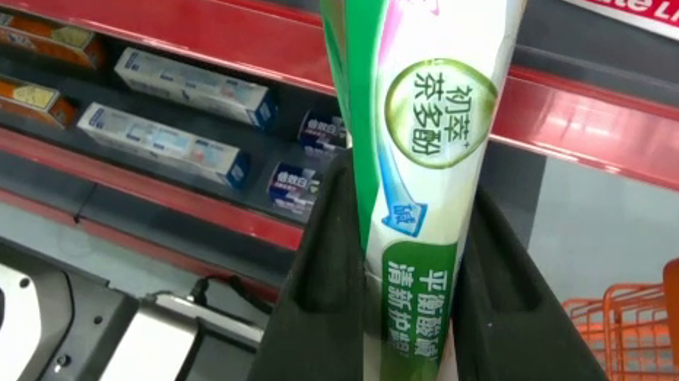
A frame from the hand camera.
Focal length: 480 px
Quick one: point 676,247 or point 482,316, which is farther out from the camera?
Answer: point 676,247
Measure how far point 482,316 and point 524,299 are from each other. In m, please. A rough figure will do. Number only.
Answer: 0.01
Tell me how far into the scene point 85,365 sits, measured from the camera. In m, please. A rough figure will do. Number only.
Answer: 0.37
Point 596,3 vs point 151,250: is the first one farther from the camera?
Answer: no
